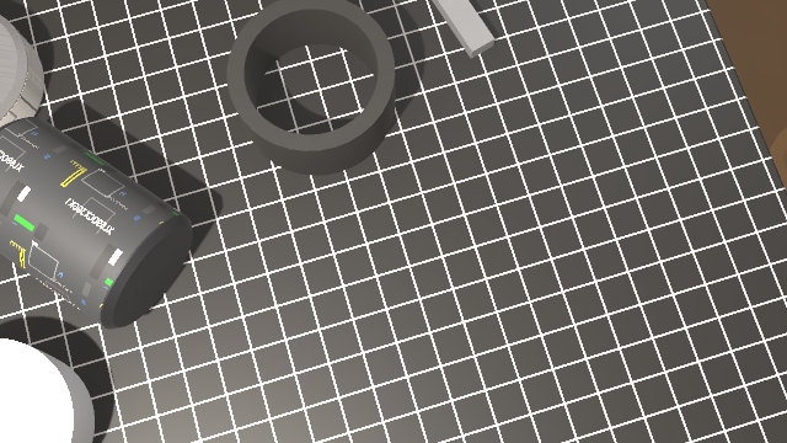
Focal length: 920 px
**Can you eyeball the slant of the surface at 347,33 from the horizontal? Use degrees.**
~90 deg.

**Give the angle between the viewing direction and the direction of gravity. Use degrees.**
~13 deg.

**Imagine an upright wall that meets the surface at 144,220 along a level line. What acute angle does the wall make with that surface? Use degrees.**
~56 deg.

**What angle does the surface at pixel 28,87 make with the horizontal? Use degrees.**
~89 deg.

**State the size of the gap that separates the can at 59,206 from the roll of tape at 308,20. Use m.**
~0.059 m.

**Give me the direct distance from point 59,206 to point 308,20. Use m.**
~0.178 m.

